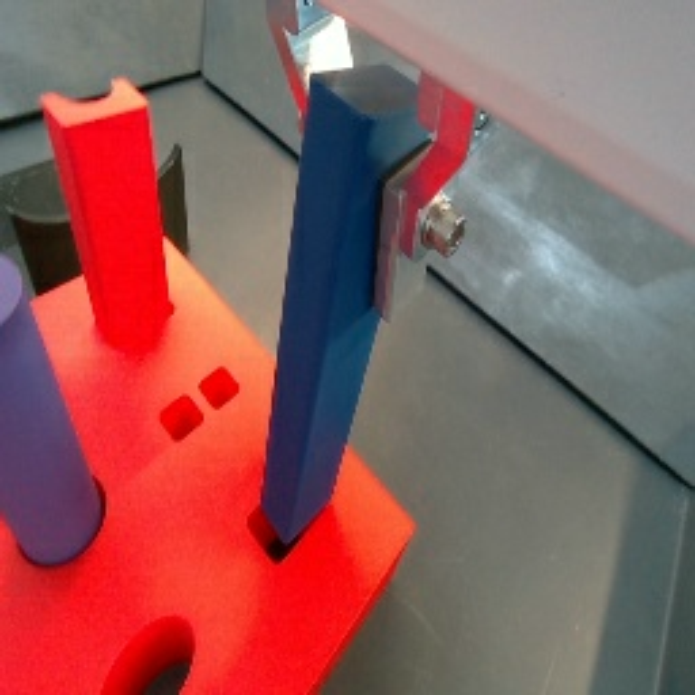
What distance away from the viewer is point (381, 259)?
13.8cm

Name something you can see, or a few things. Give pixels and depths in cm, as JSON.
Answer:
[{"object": "red board", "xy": [164, 585], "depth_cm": 19.0}, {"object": "long blue bar", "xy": [327, 354], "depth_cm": 14.9}]

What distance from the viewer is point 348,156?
11.5 cm

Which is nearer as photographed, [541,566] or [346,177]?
[346,177]

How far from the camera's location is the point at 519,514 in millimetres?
301

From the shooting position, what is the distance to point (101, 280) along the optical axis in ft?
0.747

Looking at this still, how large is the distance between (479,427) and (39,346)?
29.2cm

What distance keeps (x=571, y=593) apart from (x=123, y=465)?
28.0cm

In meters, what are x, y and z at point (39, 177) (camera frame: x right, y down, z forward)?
(-0.246, -0.106, 0.345)

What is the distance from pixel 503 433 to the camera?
33.7cm

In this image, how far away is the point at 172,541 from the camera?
0.200m

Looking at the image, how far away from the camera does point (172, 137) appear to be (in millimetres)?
477

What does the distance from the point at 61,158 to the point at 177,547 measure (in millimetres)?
146

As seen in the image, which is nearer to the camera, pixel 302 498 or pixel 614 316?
pixel 302 498

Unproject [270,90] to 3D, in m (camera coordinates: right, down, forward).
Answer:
(-0.084, -0.238, 0.516)

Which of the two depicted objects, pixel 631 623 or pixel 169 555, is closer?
pixel 169 555

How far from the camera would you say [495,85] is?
0.235 feet

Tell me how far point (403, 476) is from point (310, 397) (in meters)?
0.161
